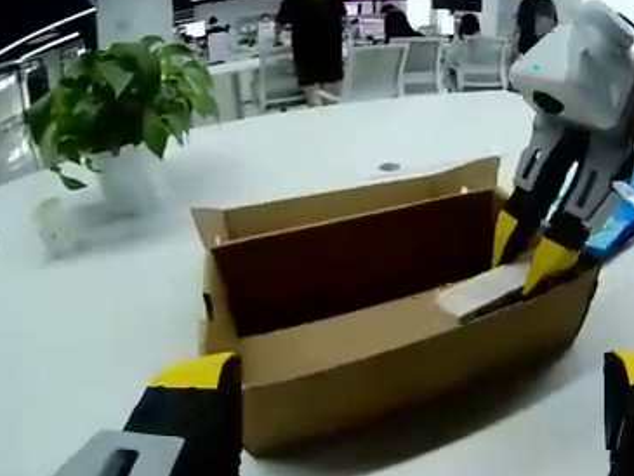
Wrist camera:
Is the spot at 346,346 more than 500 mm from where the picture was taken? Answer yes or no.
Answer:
no
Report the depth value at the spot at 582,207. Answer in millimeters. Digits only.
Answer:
190
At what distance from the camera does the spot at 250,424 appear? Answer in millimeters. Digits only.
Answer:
211
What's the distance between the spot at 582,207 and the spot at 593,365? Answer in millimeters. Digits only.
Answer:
149
